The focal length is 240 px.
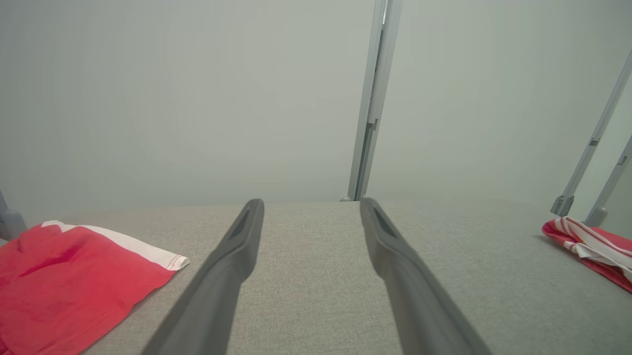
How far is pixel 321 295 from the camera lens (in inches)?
10.40

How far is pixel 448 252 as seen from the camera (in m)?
0.350

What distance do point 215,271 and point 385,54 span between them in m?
0.760

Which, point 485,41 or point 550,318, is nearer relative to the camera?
point 550,318

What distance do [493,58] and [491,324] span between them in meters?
0.822

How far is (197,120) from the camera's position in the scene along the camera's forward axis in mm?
622

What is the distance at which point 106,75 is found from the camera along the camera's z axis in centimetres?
53.4

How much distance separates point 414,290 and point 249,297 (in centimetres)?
23.0

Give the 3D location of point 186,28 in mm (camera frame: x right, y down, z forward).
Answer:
(-296, -367, 538)

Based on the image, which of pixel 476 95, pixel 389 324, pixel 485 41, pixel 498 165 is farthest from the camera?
pixel 498 165

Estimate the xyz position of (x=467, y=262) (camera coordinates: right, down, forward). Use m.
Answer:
(0.210, 0.102, 0.332)

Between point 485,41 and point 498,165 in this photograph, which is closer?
point 485,41

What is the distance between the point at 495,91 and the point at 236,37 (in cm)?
81.3

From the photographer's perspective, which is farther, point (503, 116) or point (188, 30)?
point (503, 116)

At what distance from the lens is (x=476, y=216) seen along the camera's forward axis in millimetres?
479

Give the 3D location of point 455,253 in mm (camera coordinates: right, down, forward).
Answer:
(203, 95, 349)

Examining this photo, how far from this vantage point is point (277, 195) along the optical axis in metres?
0.764

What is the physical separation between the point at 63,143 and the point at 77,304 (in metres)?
0.577

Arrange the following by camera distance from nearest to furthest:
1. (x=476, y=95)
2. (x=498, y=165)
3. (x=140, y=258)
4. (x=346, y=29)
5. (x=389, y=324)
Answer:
(x=389, y=324) → (x=140, y=258) → (x=346, y=29) → (x=476, y=95) → (x=498, y=165)

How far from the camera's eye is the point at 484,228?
43.2cm

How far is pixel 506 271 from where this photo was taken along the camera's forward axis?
320mm

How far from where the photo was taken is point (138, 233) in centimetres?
35.2

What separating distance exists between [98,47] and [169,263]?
556mm
